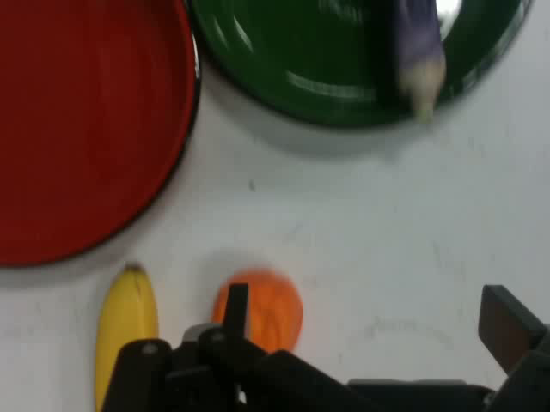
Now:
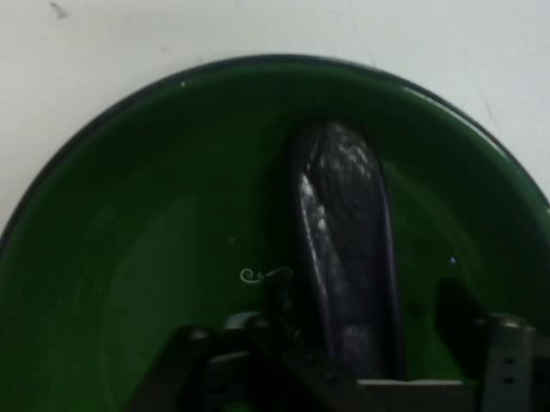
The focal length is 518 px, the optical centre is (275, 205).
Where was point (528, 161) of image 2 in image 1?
out of view
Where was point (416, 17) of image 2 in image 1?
out of view
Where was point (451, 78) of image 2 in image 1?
out of view
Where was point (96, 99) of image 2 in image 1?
out of view
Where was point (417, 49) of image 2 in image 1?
out of view
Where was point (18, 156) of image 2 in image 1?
out of view
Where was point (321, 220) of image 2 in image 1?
out of view
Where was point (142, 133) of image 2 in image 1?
out of view
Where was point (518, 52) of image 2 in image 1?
out of view
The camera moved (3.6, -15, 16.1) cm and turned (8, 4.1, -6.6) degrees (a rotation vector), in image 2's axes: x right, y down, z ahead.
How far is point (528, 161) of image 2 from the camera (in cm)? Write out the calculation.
In image 1: out of view, so can't triangulate
Depth by eye: about 23.4 cm
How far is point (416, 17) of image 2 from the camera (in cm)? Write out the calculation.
In image 1: out of view, so can't triangulate
Depth by eye: about 24.8 cm
